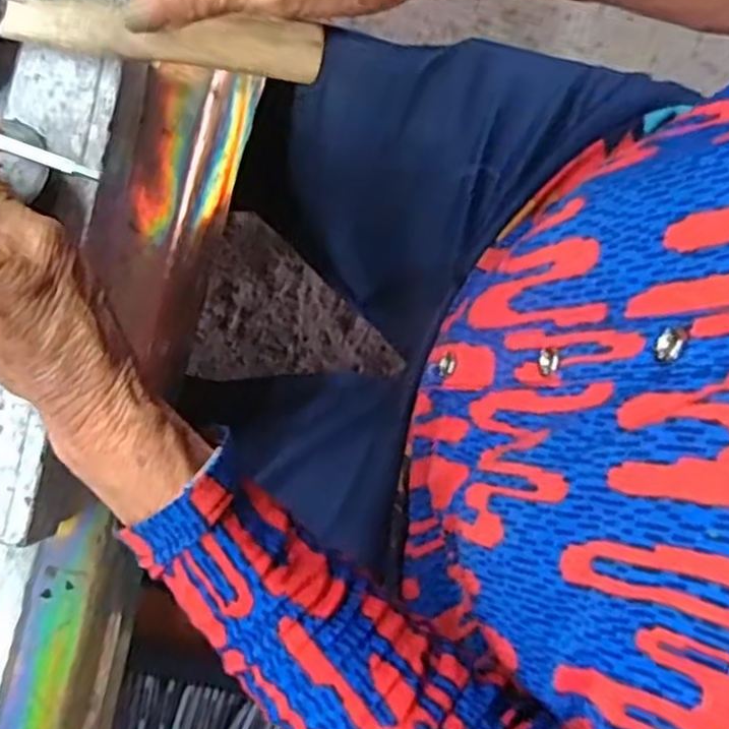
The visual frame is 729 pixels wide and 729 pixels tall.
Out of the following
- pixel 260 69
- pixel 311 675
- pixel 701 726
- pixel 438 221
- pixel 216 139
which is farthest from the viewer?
pixel 438 221

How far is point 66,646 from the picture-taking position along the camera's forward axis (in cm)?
36.9

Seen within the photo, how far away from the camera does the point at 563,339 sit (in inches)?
12.40

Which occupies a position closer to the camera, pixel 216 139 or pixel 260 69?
pixel 260 69

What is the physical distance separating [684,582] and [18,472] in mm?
221

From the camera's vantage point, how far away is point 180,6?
268 millimetres

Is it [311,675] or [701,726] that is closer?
[701,726]

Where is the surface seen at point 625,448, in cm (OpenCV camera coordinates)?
(7.3, 2.3, 25.1)

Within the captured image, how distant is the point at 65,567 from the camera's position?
1.196ft

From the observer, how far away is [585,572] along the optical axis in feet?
0.849

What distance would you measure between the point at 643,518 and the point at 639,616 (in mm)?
27

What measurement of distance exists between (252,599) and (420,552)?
0.148m

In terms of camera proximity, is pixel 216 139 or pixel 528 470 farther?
pixel 216 139

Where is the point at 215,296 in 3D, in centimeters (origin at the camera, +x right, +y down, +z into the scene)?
(-18.4, -8.3, 93.7)

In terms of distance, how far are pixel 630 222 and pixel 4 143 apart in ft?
0.705

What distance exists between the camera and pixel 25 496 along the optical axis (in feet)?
0.942

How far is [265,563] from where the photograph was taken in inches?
10.74

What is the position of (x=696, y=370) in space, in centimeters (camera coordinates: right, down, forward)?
(9.1, 0.1, 24.4)

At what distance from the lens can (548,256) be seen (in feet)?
1.092

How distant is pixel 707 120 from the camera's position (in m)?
0.305

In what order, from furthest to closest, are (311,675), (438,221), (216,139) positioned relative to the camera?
(438,221), (216,139), (311,675)

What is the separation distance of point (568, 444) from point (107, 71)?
228 millimetres

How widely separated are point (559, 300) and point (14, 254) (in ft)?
0.669
